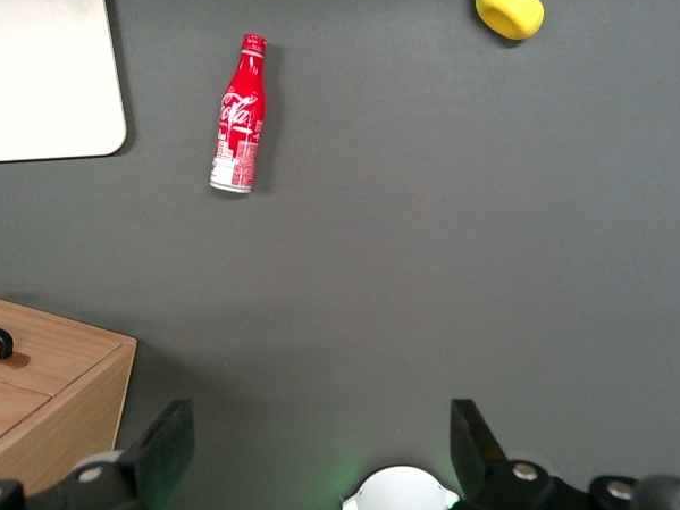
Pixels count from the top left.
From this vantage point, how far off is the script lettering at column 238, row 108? 0.519 m.
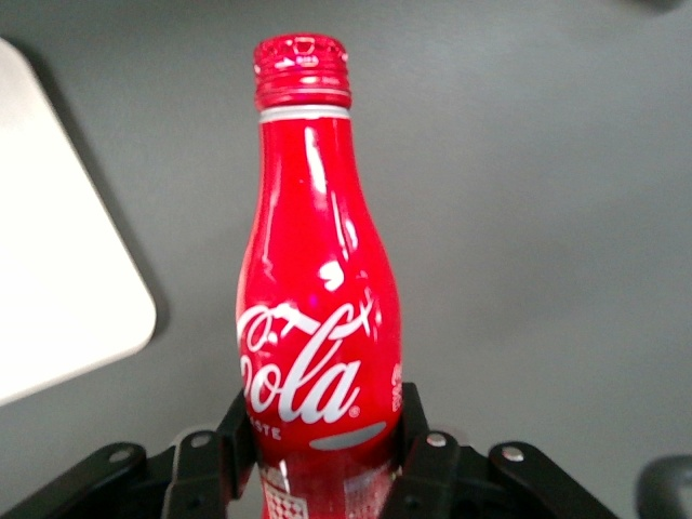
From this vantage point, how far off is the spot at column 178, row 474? 0.093 m.
